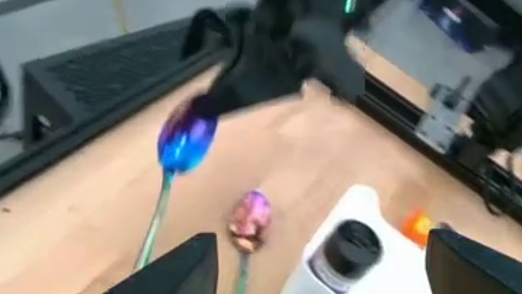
Does the black-lidded jar lie left or right of the jaws?
[A] right
[B] left
[A] right

I'd like to know the vertical offset, gripper frame, from my fingers' line to the black-lidded jar.
[A] up: 5.6 in
[B] down: 5.6 in
[B] down: 5.6 in

What forward distance along the gripper's pointing direction separates the fingertips from the black-lidded jar?
[A] 15.5 in
[B] 9.2 in
[C] 5.4 in
[B] 9.2 in

